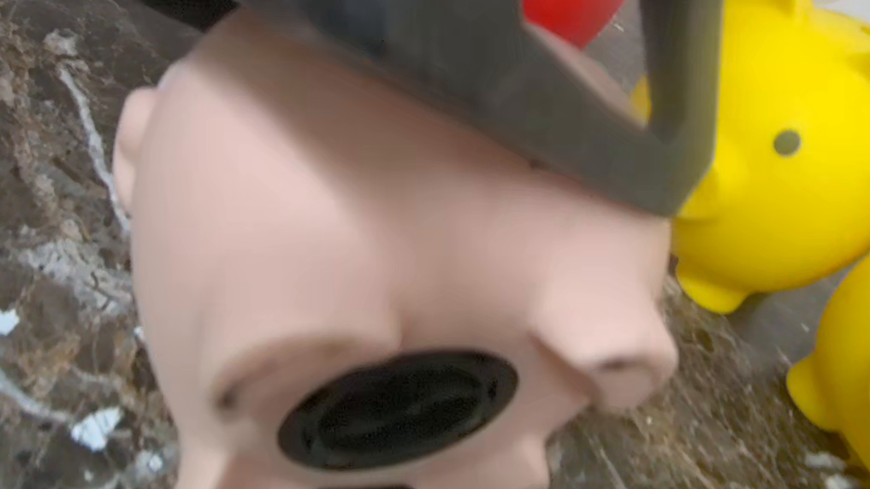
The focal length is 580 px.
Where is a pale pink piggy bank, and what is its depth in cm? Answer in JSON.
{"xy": [396, 300], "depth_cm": 8.0}
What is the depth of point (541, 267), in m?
0.086
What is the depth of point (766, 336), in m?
0.235
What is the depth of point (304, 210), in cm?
7.6
